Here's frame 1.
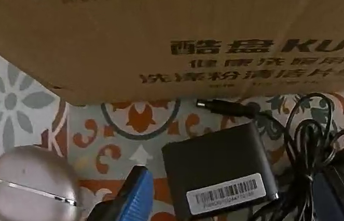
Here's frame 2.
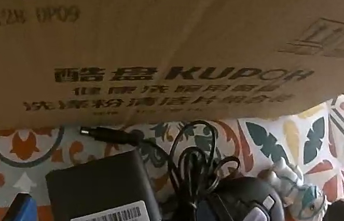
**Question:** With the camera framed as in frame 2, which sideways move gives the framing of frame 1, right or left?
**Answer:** Left

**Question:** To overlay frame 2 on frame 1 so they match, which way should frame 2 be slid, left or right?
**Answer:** Right

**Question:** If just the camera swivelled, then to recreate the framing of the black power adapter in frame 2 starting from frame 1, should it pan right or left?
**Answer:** Right

